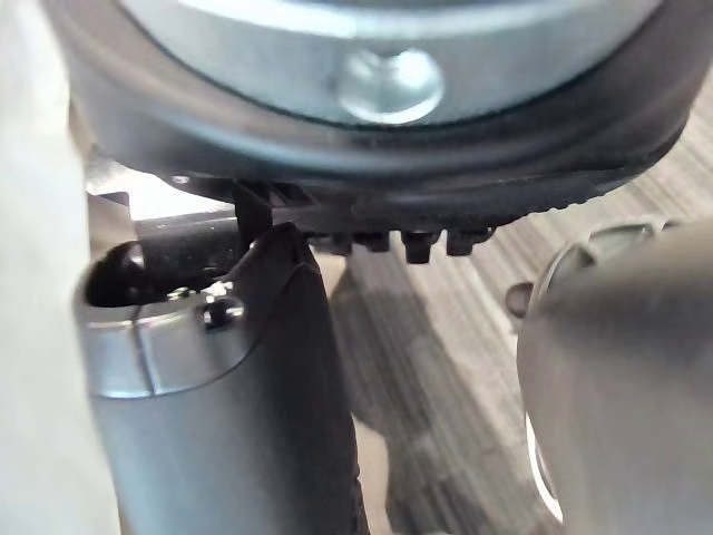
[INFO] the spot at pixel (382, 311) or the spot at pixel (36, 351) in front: spot at pixel (36, 351)
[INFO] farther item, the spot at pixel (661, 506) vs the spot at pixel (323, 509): spot at pixel (661, 506)
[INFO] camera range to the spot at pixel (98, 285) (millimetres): 58
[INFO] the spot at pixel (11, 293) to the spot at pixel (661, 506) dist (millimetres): 297
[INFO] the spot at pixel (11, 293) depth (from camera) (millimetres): 152
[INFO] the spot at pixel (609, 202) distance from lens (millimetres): 582
